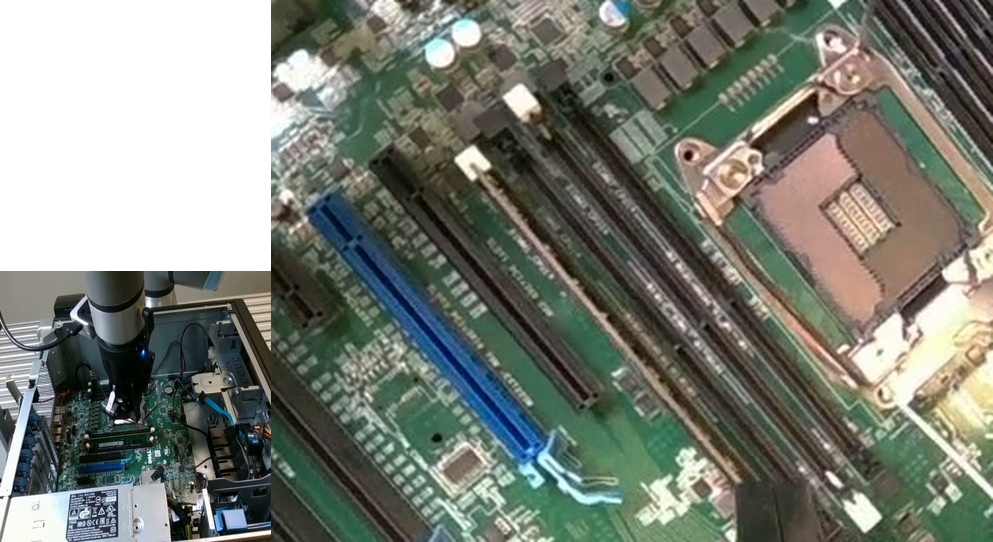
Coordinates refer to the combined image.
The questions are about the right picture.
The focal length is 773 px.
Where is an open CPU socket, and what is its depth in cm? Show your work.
Position in the image: (857, 214)
Opposite edges: (774, 109), (971, 365)
Size in the image = sqrt((971 - 774)^2 + (365 - 109)^2) = 323 px
Physical size ≈ 10.0 cm
Distance from the camera = focal length * physical size / size in the image = 773 * 10.0 / 323 = 23.9 cm
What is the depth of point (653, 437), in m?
0.22
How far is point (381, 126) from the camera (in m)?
0.22
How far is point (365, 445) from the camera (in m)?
0.21
